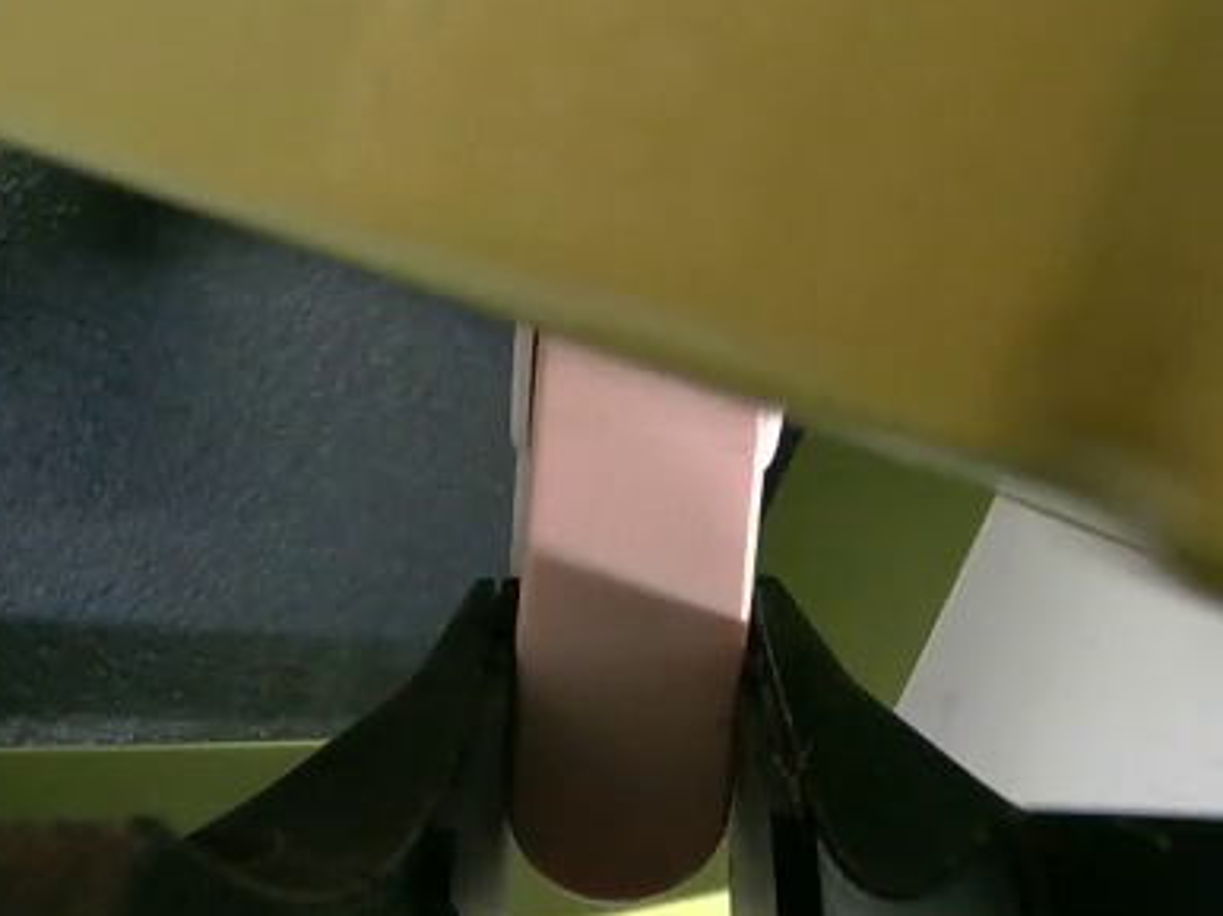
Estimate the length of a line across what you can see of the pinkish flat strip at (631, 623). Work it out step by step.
Real size ≈ 2.1 cm
Endpoints: (518, 612), (745, 634)
Apparent size = √((745 - 518)² + (634 - 612)²) = 228 px
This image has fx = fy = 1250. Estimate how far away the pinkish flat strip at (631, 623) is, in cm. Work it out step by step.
Depth = focal length × real size / apparent size = 1250 × 2.1 / 228 = 11.5 cm
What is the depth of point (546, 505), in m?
0.114
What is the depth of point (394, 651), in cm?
25.5
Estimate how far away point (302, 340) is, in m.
0.216
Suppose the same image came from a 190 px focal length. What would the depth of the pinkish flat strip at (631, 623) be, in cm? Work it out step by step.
Depth = focal length × real size / apparent size = 190 × 2.1 / 228 = 1.8 cm
